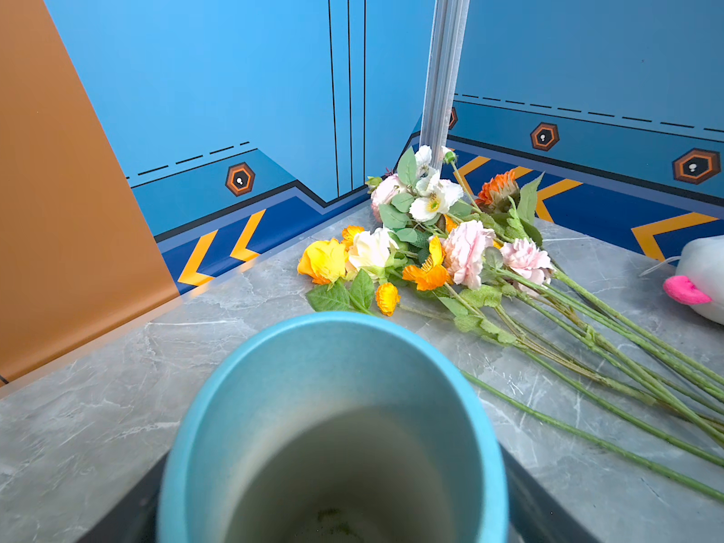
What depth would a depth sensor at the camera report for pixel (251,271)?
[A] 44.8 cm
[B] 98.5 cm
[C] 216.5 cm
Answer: A
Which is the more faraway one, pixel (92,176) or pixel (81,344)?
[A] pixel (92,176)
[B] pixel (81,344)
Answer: B
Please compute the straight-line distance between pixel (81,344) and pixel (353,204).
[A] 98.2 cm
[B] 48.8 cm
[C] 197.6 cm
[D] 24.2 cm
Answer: B
